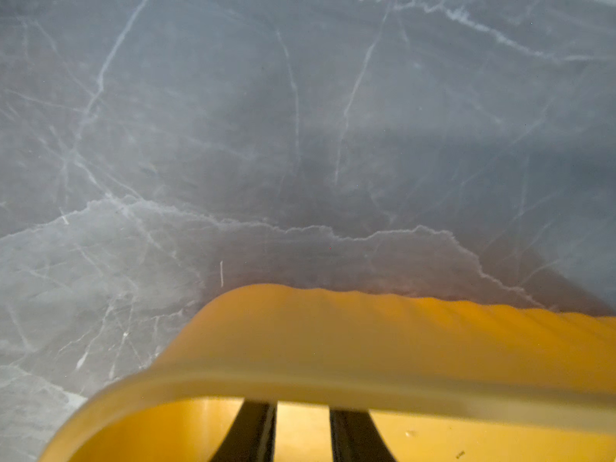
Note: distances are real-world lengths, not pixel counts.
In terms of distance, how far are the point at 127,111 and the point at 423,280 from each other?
0.459 feet

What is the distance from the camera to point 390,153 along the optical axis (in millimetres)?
104

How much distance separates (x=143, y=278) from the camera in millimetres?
117

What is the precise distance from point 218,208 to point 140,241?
38 mm

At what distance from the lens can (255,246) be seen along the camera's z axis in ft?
0.373

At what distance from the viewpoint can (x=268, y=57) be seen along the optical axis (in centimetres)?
9.5

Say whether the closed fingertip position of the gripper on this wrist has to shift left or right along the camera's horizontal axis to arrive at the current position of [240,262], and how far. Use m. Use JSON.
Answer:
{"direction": "left", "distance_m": 0.027}

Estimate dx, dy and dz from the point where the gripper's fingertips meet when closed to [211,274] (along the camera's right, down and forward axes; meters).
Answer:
(-0.041, -0.030, 0.021)

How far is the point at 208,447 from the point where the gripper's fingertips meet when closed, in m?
0.072

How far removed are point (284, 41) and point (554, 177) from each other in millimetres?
118

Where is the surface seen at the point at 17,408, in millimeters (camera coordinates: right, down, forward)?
(-153, 88, 136)

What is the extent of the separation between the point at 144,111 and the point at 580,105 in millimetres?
168

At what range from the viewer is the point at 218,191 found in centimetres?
10.8

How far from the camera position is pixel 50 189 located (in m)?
0.108

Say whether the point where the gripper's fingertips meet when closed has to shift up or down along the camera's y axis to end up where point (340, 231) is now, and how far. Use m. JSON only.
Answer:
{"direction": "up", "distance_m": 0.048}

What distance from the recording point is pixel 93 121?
101 millimetres

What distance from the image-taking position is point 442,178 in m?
0.106

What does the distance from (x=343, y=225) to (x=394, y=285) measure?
35 millimetres

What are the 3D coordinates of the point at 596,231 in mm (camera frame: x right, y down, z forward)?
(121, 0, 111)

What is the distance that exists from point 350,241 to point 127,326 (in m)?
0.112

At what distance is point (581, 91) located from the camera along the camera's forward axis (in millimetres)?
98

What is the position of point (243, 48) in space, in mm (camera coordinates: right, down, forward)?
(-24, -64, 94)
